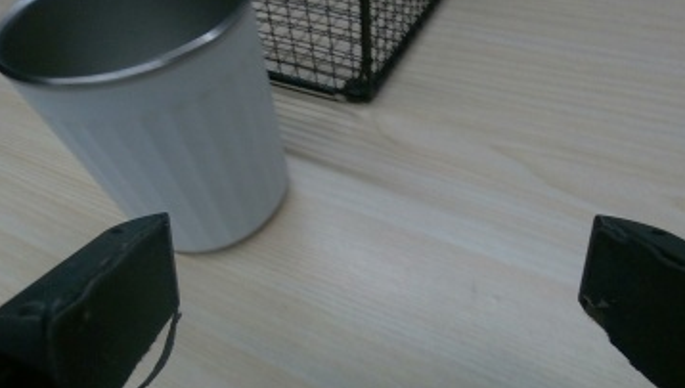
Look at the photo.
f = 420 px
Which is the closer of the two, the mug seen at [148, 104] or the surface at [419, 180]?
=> mug seen at [148, 104]
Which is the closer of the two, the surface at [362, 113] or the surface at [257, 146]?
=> surface at [257, 146]
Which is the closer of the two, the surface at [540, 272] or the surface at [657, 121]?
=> surface at [540, 272]
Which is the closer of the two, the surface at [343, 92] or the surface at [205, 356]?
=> surface at [205, 356]
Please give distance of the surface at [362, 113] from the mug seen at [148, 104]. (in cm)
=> 14.4
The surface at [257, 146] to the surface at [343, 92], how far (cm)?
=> 10.2
